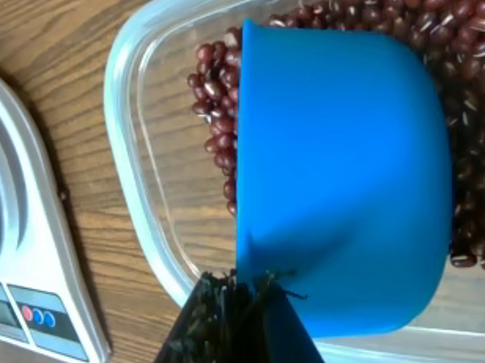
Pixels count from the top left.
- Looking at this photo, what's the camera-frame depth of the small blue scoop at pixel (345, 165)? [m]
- 0.109m
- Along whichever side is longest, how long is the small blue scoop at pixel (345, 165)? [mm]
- 73mm
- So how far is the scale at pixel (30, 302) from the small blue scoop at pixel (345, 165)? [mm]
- 321mm
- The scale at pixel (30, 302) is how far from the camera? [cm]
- 35.2cm
